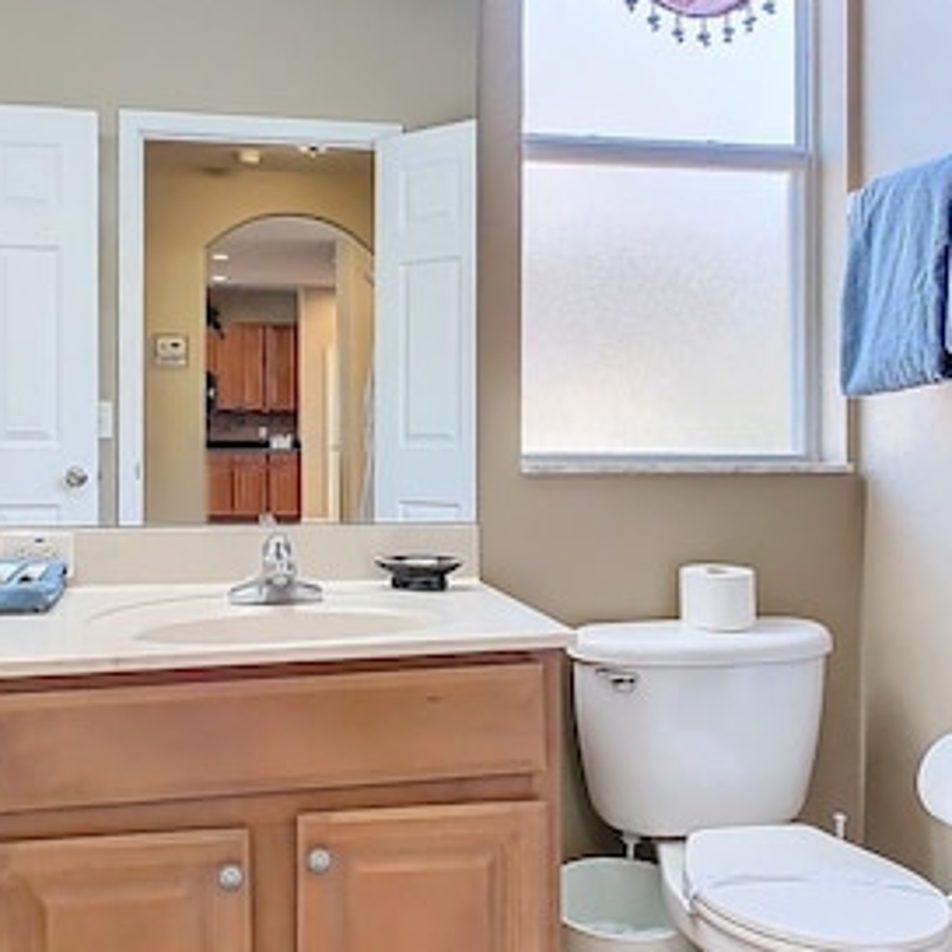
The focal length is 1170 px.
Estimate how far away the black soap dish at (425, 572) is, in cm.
206.8
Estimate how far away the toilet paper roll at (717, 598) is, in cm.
207.8
